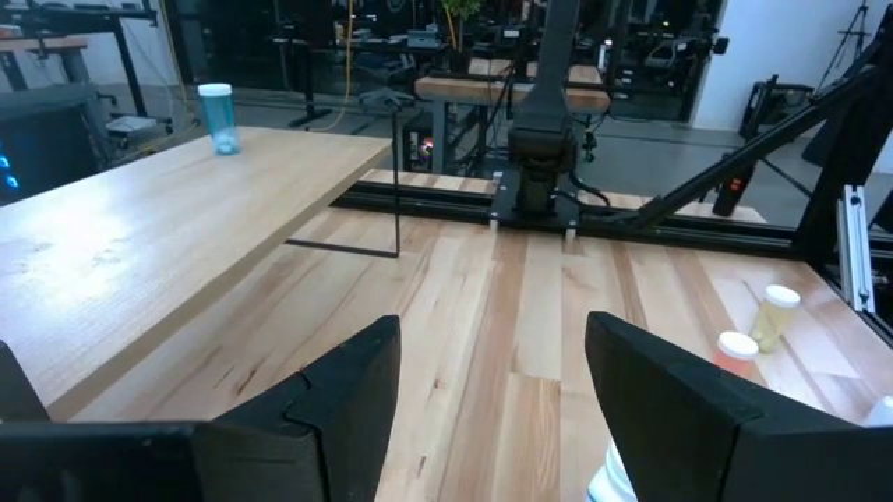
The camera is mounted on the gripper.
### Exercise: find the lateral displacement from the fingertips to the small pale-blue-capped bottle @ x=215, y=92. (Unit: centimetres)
22.2 cm to the left

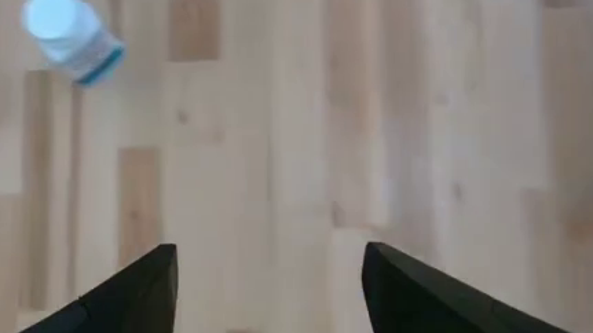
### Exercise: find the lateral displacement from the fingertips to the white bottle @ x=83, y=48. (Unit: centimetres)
12.3 cm to the left

